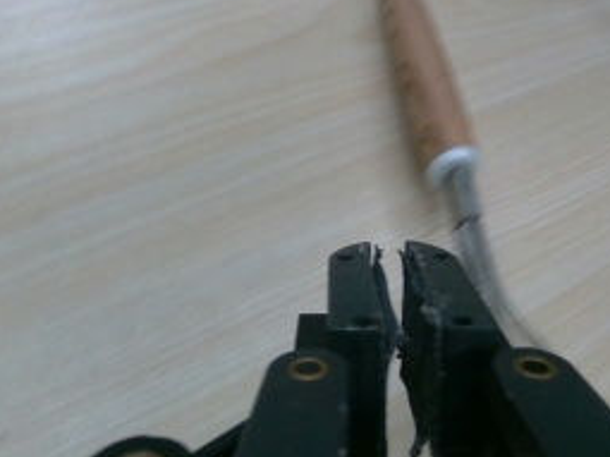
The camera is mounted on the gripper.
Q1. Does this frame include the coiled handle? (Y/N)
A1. N.

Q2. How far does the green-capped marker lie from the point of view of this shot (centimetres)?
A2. Green-capped marker not found.

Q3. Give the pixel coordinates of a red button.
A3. Not visible.

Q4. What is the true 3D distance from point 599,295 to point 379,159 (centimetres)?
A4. 9.6 centimeters.

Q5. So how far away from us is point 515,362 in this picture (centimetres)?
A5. 6.8 centimeters.

